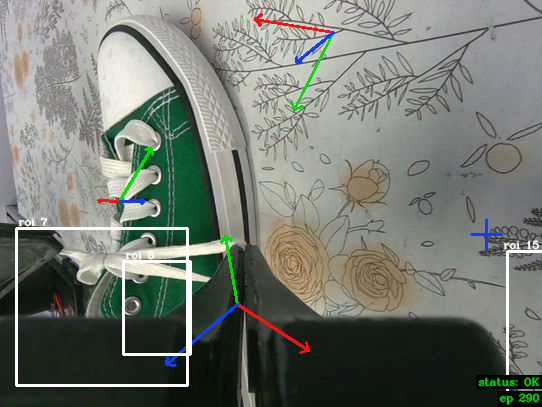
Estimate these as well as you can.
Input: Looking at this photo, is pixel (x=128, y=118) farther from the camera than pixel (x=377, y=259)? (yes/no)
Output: yes
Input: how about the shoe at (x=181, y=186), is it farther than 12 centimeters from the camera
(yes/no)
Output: yes
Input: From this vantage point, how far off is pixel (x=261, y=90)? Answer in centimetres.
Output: 17.8 centimeters
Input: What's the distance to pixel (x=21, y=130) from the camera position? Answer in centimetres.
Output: 51.0 centimeters
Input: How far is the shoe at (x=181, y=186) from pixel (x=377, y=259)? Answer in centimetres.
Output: 9.6 centimeters
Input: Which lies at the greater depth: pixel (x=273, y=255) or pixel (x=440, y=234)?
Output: pixel (x=273, y=255)
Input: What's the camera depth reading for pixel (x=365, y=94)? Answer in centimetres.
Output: 14.2 centimeters
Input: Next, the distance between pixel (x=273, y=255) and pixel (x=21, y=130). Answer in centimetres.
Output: 50.5 centimeters
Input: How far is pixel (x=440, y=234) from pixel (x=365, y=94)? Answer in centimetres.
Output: 5.8 centimeters
